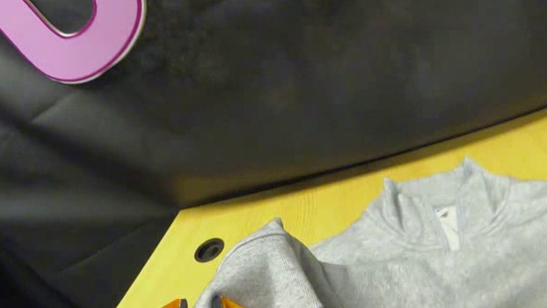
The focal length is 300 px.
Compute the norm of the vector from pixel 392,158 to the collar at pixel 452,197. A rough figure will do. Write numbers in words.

fifteen centimetres

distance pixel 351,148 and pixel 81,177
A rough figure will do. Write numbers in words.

forty-six centimetres

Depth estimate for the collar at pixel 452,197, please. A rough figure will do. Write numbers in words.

thirty centimetres

